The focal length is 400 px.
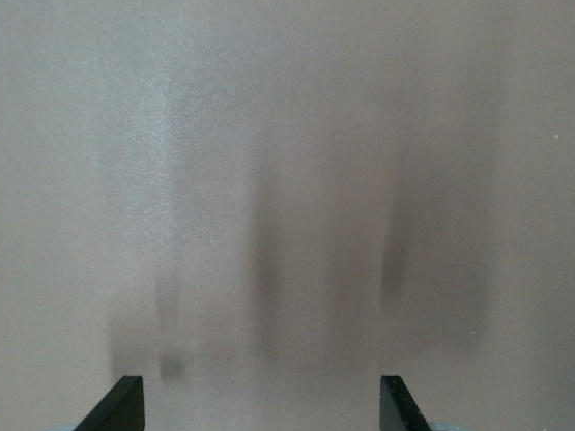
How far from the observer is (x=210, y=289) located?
0.17 metres

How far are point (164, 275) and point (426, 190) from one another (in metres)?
0.11

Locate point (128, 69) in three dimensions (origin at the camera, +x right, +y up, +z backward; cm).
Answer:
(-6.0, 5.5, -15.4)

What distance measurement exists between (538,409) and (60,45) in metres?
0.26

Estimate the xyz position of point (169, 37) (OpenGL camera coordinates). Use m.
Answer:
(-0.045, 0.067, -0.154)

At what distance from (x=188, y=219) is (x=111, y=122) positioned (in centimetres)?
4.7

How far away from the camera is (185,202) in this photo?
0.16m

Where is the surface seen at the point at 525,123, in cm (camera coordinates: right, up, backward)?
(9.9, 3.8, -16.6)

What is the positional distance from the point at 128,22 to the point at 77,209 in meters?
0.07

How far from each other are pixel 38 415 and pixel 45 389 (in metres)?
0.01

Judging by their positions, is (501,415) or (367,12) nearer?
(367,12)

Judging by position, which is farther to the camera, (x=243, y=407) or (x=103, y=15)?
(x=243, y=407)

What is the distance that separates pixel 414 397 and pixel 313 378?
47 millimetres

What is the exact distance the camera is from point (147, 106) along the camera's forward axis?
15.6 cm

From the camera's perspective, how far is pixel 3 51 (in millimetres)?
150

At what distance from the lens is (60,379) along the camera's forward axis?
165 mm

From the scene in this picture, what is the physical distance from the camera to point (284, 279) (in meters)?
0.17

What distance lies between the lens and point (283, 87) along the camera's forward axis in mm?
158

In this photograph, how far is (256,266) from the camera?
0.17 metres

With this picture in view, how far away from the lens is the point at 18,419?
166 millimetres
